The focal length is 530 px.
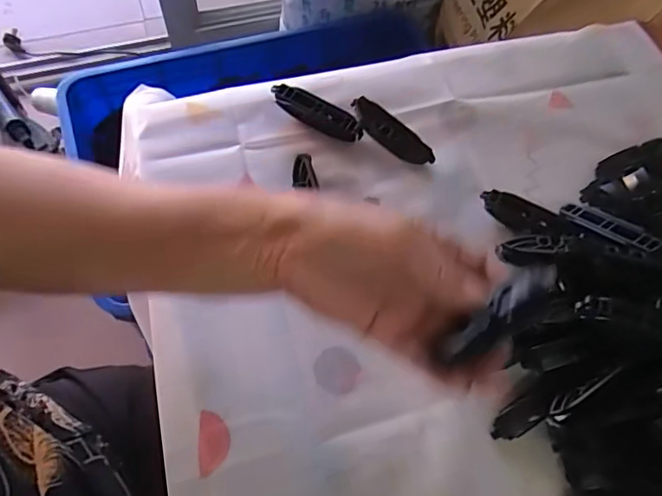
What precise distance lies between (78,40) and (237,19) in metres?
0.369

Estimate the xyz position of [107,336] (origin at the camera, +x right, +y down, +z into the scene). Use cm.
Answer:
(-35.4, 14.0, 83.6)

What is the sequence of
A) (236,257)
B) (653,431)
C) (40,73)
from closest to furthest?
1. (236,257)
2. (653,431)
3. (40,73)

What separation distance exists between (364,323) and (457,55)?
0.967ft

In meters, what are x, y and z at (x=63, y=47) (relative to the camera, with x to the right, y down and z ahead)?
(-0.591, -0.444, 1.170)

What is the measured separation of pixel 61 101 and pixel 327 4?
0.468 m

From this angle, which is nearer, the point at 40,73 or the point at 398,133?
the point at 398,133

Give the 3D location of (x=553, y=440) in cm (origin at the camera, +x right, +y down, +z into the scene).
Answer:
(14.1, 12.1, 33.5)

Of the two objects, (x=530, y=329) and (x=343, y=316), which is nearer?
(x=343, y=316)

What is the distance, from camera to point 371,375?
14.03 inches

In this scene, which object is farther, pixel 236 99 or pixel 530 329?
pixel 236 99

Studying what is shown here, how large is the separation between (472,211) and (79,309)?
65.4cm

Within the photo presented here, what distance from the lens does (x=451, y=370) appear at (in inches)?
10.83

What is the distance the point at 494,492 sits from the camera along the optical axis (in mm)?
326

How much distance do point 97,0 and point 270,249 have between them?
1.431 m

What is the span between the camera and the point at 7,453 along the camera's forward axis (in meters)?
0.273

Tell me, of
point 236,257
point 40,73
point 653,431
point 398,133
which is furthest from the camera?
point 40,73

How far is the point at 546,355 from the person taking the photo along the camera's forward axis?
33.9cm

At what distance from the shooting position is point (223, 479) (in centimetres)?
32.0

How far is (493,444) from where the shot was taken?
0.339m

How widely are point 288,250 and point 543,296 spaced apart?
0.188m

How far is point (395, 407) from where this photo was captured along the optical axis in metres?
0.346

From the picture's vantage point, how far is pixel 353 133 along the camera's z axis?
0.420m
